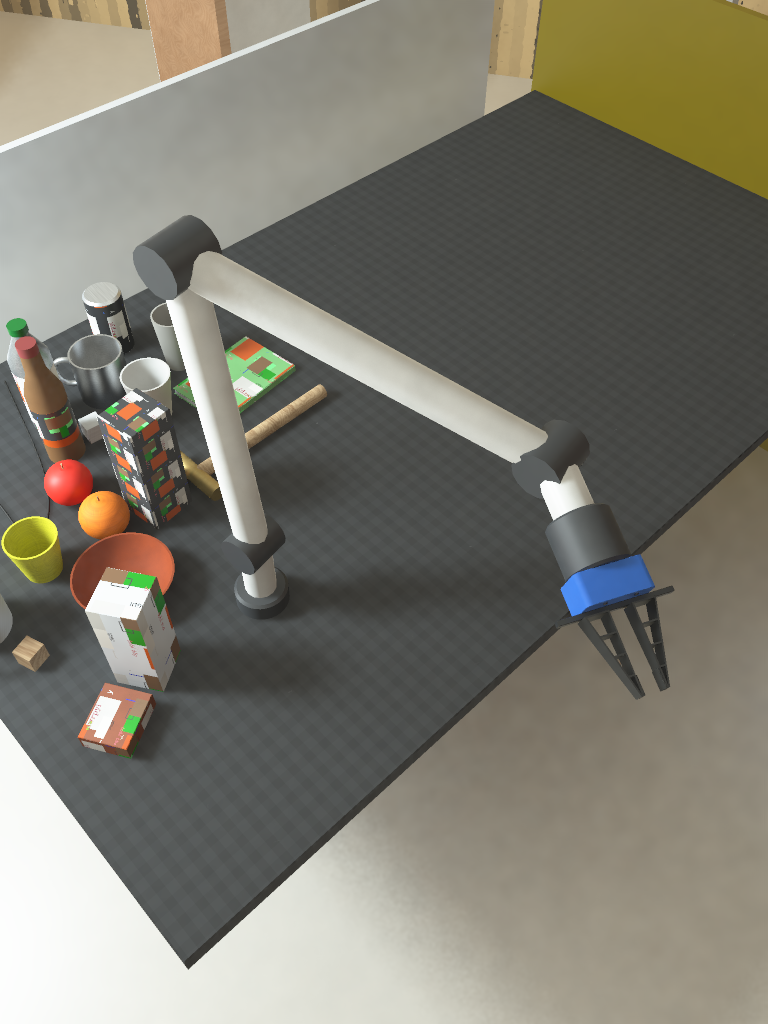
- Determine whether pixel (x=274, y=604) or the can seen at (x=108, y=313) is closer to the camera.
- pixel (x=274, y=604)
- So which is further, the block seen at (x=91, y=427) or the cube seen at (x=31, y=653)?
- the block
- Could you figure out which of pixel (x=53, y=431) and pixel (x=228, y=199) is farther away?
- pixel (x=228, y=199)
